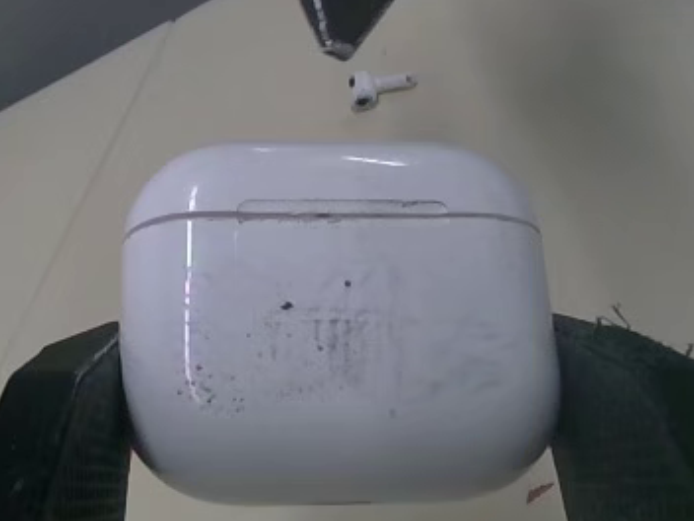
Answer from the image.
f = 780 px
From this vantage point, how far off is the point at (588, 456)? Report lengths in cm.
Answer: 8.5
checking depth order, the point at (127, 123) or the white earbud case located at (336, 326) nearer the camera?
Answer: white earbud case located at (336, 326)
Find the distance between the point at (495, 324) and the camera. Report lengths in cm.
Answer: 8.7
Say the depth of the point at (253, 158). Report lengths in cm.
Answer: 9.4
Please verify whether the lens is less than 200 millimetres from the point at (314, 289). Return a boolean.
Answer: True
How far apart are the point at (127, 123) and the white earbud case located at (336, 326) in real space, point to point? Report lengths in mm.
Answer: 463
